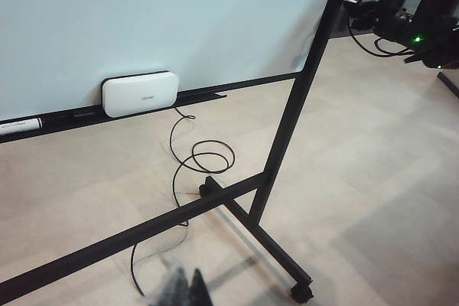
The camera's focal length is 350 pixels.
(1) Robot, how far forward along the gripper's pointing direction is the whiteboard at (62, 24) from your fingertips (centimeters)? Return JSON.
Solution: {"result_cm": 40.3}
(2) Does the whiteboard appear on the left or right relative to the tool tip? Return JSON.
Solution: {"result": "left"}
